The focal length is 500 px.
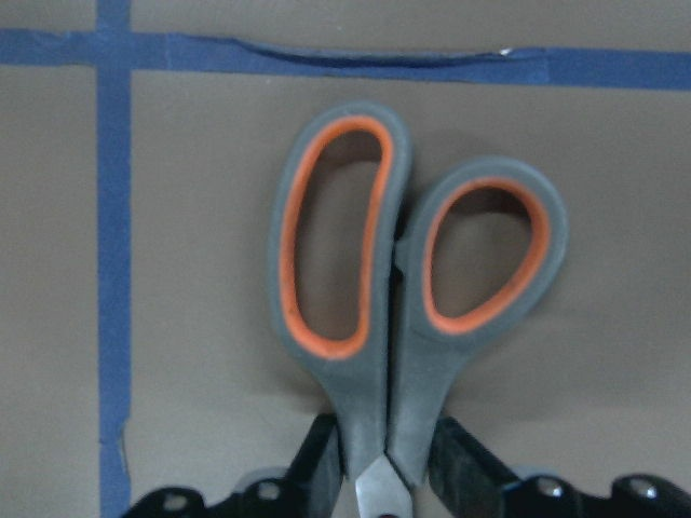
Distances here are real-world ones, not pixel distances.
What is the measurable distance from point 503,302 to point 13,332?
0.14 metres

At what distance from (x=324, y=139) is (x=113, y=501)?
0.13m

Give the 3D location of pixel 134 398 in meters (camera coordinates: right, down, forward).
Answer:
(-0.064, 0.042, 0.151)

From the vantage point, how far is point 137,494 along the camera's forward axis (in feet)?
0.51

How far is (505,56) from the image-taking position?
134 mm

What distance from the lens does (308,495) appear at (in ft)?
0.35

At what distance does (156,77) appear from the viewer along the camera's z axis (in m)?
0.14

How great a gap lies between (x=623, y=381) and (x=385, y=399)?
2.70 inches

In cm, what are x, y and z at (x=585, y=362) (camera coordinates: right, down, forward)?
(6.8, 2.9, 14.3)

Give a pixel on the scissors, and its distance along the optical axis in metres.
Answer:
(389, 312), 0.140 metres

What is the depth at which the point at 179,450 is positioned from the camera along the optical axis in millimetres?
152

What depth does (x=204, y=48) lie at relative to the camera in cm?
13.7

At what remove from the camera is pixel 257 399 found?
14.9 cm

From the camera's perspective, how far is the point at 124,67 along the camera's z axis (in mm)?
139

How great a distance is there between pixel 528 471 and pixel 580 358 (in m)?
0.04
